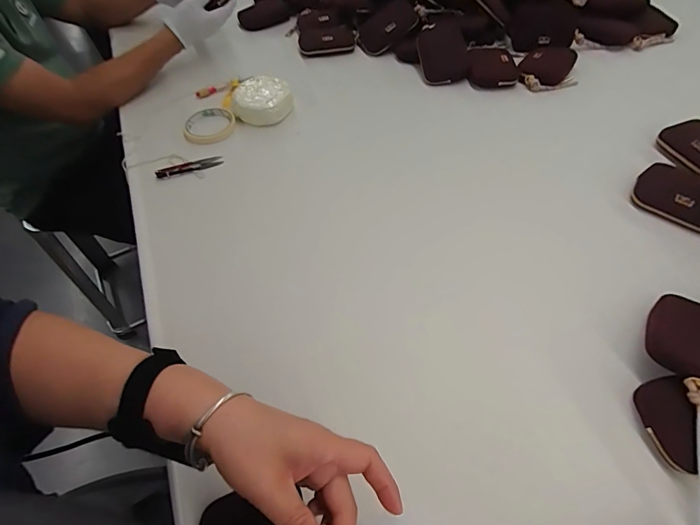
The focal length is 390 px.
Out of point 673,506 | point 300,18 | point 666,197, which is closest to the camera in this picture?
point 673,506

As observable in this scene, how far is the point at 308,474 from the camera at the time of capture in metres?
0.265

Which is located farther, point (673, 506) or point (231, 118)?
point (231, 118)

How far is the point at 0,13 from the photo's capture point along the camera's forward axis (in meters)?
0.709

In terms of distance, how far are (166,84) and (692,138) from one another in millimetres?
946

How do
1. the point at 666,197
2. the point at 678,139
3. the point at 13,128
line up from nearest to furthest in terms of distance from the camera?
1. the point at 666,197
2. the point at 678,139
3. the point at 13,128

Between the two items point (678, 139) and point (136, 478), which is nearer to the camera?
point (136, 478)

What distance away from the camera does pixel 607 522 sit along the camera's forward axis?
347 millimetres

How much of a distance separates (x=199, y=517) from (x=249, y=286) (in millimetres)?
475

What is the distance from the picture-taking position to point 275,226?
29.35 inches

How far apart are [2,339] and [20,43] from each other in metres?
0.769

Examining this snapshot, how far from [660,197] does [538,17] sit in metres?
0.490

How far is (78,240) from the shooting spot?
1.425m

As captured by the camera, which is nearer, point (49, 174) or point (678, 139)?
point (678, 139)

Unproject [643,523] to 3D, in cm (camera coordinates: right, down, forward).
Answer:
(25.3, 22.4, 33.8)

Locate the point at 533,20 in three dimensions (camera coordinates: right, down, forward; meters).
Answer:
(0.375, -0.494, 0.804)

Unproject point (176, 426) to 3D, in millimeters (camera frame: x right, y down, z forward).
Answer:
(-123, 116, 278)

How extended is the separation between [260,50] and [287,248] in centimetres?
44.7

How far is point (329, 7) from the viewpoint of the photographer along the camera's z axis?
920 mm

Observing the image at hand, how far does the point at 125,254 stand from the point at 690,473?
1.669 m

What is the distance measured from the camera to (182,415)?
27.7 centimetres

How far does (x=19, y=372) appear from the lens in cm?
29.2

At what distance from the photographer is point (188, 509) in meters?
0.342
